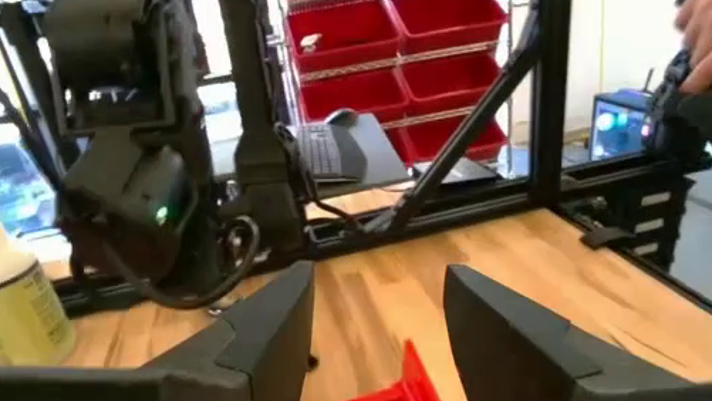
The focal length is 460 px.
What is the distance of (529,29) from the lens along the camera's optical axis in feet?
1.89

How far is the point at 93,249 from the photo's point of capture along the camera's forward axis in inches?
10.51

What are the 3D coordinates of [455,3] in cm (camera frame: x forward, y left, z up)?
(259.7, -55.3, 109.9)

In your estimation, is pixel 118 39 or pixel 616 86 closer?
pixel 118 39

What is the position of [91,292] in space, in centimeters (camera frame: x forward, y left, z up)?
(56.7, 33.6, -11.7)

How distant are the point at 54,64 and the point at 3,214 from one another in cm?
334.6

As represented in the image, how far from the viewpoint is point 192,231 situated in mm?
306

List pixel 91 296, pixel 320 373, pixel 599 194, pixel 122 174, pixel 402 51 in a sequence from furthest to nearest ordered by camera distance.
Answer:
pixel 402 51 → pixel 599 194 → pixel 91 296 → pixel 320 373 → pixel 122 174

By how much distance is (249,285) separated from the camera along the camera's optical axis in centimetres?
56.9

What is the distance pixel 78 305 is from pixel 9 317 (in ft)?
0.38

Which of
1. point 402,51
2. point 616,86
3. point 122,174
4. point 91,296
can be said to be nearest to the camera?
point 122,174

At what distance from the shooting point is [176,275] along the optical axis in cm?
30.6

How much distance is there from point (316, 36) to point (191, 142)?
2.16 meters

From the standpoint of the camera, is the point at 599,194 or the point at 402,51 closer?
the point at 599,194

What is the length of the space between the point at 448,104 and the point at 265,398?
261.9cm

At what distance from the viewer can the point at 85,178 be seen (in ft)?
0.79

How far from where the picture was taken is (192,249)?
0.31 metres

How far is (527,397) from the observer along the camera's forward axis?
68 millimetres

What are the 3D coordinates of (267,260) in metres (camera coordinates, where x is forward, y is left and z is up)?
(0.595, 0.115, -0.079)

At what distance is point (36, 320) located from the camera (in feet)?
1.47

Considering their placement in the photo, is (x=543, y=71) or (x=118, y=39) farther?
(x=543, y=71)

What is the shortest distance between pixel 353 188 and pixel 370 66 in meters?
1.56

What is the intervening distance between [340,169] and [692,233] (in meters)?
1.91
